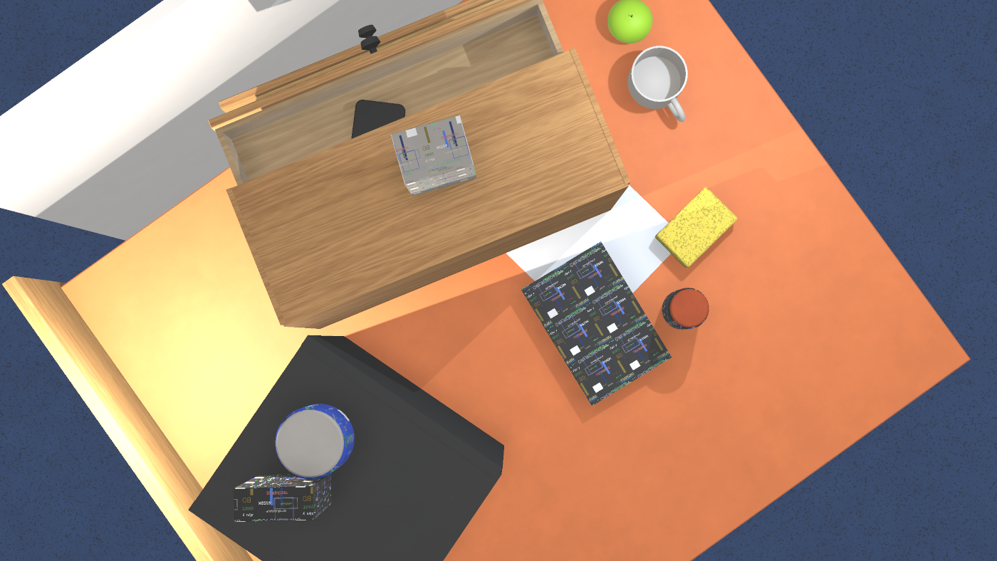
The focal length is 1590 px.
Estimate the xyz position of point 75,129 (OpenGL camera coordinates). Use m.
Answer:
(-0.656, 0.233, -2.463)

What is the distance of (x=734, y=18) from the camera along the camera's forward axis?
3.469m

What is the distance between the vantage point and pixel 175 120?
9.178 ft

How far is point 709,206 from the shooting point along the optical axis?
246.6 centimetres

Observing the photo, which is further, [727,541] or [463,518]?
[727,541]

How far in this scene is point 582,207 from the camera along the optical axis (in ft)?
7.096

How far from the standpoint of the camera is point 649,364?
2466 mm

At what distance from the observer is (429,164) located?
1956 mm

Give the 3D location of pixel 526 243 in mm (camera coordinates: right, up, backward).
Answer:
(44, 57, -2484)

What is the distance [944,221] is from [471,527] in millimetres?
1485

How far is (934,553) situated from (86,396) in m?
1.954

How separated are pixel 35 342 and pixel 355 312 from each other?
1271 millimetres

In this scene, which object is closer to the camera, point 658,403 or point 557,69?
point 557,69

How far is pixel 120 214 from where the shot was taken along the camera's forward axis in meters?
3.173

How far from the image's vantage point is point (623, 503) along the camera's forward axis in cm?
248.9

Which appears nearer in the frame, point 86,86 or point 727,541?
point 86,86

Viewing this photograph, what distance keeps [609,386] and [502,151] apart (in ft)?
1.685
